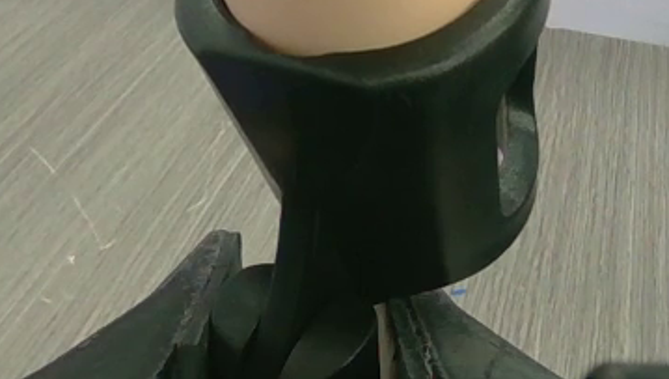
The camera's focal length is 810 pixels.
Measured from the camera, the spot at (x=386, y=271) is ten centimetres away.
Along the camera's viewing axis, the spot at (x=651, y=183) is forty-two centimetres out.
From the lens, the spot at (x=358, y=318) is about eleven centimetres away.
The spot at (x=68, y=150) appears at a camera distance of forty-four centimetres.
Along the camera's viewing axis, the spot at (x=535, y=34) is eight centimetres out.
